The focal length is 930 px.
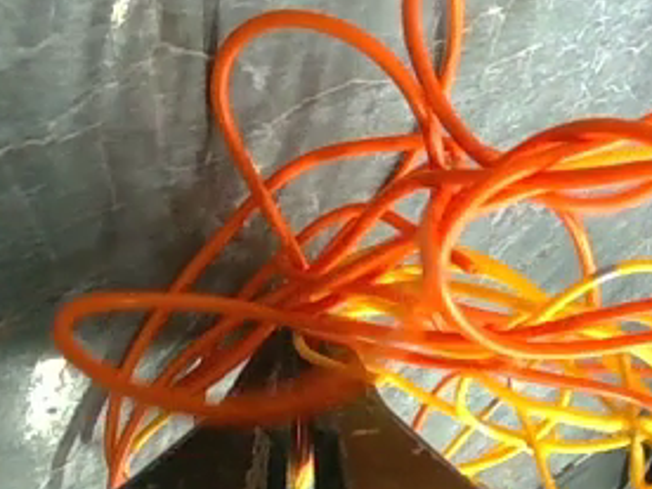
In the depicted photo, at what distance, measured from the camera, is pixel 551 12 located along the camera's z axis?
15.3 centimetres

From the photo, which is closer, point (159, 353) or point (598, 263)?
point (159, 353)

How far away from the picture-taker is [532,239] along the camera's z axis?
208 mm

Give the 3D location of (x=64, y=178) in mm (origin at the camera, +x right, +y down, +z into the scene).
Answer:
(-28, -7, 100)

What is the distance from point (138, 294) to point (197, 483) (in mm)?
37

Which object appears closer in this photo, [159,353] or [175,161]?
[175,161]

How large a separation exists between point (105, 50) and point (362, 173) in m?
0.057

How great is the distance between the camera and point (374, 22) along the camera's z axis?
0.121m

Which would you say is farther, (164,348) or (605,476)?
(605,476)

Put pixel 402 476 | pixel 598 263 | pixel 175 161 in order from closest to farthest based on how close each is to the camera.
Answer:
pixel 402 476 < pixel 175 161 < pixel 598 263

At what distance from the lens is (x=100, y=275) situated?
113 mm

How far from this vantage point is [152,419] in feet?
0.454

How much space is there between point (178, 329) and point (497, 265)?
0.244 ft

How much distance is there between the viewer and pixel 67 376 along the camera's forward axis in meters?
0.121

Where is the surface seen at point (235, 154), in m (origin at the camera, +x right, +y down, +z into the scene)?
(-0.011, -0.011, 0.112)

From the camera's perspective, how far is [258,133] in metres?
0.118

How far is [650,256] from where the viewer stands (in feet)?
0.944

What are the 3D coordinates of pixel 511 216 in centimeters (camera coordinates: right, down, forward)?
(3.8, -0.6, 19.2)

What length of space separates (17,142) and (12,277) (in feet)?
0.060

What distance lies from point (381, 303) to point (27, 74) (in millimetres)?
67

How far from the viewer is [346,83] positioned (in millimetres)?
125

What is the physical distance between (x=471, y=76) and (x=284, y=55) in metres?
0.045

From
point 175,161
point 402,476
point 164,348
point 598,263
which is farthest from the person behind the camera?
point 598,263
